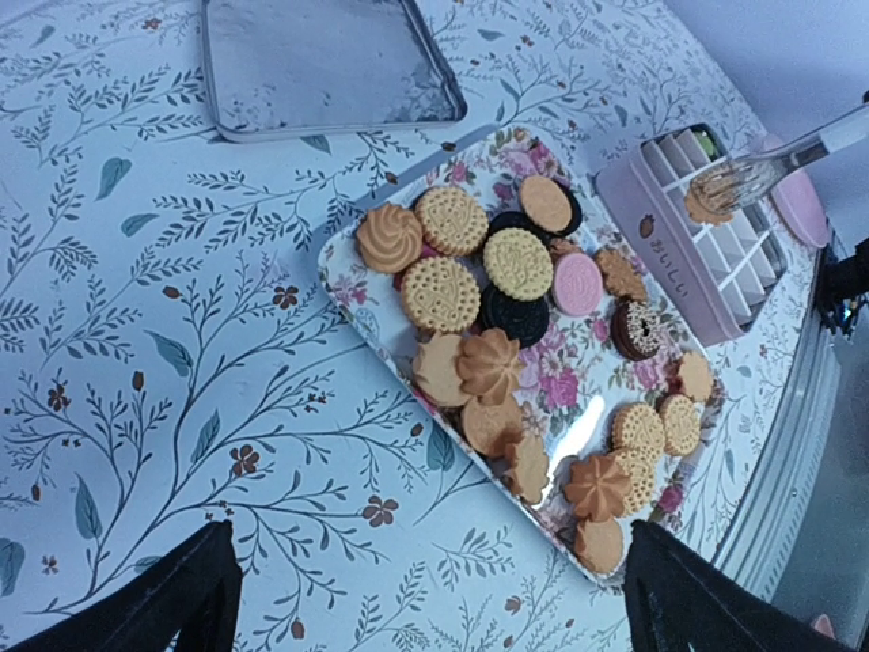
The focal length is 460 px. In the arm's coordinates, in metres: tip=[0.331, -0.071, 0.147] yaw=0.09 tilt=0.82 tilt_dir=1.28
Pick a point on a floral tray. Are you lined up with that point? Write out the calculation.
Floral tray: pixel (575, 381)
Where the gripper would land, going straight down: (328, 499)
Offset right in the picture ≈ 0.159 m
Offset up in the picture ≈ 0.071 m
Picture right, in the arm's axes = (cos(yaw), sin(yaw)) = (cos(0.09), sin(0.09)) = (0.996, 0.090)
Picture up, in the arm's axes = (-sin(yaw), cos(yaw)) = (-0.090, 0.996)
Move = offset right × picture right + offset up × picture up = 0.159 × (0.996, 0.090) + 0.071 × (-0.090, 0.996) = (0.152, 0.085) m
Goal = tip + move = (0.331, -0.071) + (0.152, 0.085) = (0.483, 0.014) m
Length of the move = √(0.152² + 0.085²) = 0.174 m
Lined up (within 0.02 m)? 0.174 ≥ 0.02, so no
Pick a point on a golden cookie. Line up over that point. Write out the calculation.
Golden cookie: pixel (518, 261)
Where the gripper would land, going straight down: (328, 499)
Offset right in the picture ≈ 0.105 m
Offset up in the picture ≈ 0.138 m
Picture right, in the arm's axes = (cos(yaw), sin(yaw)) = (cos(0.09), sin(0.09)) = (0.996, 0.090)
Picture up, in the arm's axes = (-sin(yaw), cos(yaw)) = (-0.090, 0.996)
Move = offset right × picture right + offset up × picture up = 0.105 × (0.996, 0.090) + 0.138 × (-0.090, 0.996) = (0.092, 0.147) m
Goal = tip + move = (0.331, -0.071) + (0.092, 0.147) = (0.423, 0.076) m
Length of the move = √(0.092² + 0.147²) = 0.173 m
Lined up before moving (within 0.02 m)? 0.173 ≥ 0.02, so no
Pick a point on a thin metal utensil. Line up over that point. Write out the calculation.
Thin metal utensil: pixel (735, 184)
Where the gripper would land, going straight down: (328, 499)
Offset right in the picture ≈ 0.251 m
Offset up in the picture ≈ 0.195 m
Picture right, in the arm's axes = (cos(yaw), sin(yaw)) = (cos(0.09), sin(0.09)) = (0.996, 0.090)
Picture up, in the arm's axes = (-sin(yaw), cos(yaw)) = (-0.090, 0.996)
Move = offset right × picture right + offset up × picture up = 0.251 × (0.996, 0.090) + 0.195 × (-0.090, 0.996) = (0.232, 0.217) m
Goal = tip + move = (0.331, -0.071) + (0.232, 0.217) = (0.563, 0.146) m
Length of the move = √(0.232² + 0.217²) = 0.318 m
Lined up before moving (within 0.02 m)? 0.318 ≥ 0.02, so no
